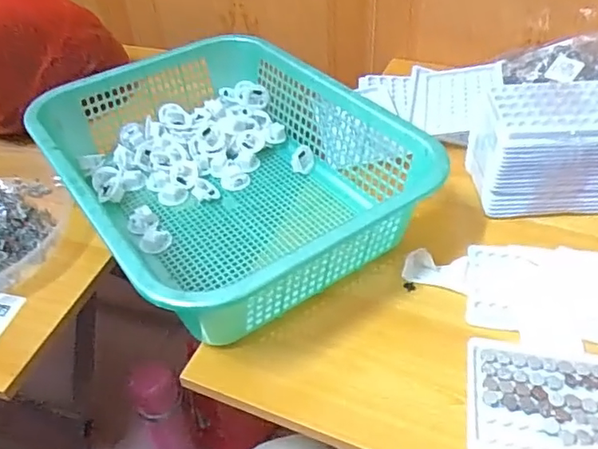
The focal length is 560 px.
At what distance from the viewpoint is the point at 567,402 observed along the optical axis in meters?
0.42

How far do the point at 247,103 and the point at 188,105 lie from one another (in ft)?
0.27

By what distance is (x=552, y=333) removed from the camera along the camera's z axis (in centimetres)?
47.9

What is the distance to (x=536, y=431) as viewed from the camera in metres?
0.41

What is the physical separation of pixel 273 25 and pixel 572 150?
1.811ft

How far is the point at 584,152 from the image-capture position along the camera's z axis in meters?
0.54

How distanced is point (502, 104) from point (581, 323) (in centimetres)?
22.0

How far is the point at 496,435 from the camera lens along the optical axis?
410 millimetres

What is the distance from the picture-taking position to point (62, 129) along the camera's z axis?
2.013 feet

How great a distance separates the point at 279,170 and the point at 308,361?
0.857 ft

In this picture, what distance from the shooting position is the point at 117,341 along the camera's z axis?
1.00m

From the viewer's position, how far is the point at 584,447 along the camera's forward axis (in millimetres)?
397

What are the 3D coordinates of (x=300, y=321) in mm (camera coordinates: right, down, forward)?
(1, 87, 501)

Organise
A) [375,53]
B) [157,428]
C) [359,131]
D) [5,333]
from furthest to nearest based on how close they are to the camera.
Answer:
[375,53] > [157,428] > [359,131] > [5,333]

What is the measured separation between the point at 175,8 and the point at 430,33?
452mm

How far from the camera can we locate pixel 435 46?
0.82 metres

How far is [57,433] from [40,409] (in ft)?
0.21

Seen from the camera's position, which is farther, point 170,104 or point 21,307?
point 170,104

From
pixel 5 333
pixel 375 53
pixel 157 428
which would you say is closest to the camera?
pixel 5 333

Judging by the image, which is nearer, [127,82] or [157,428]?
[127,82]

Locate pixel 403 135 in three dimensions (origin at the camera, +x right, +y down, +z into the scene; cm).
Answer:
(10.1, -8.6, 54.3)

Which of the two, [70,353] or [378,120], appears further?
[70,353]

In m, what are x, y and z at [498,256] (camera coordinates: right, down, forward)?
(0.191, 0.031, 0.541)
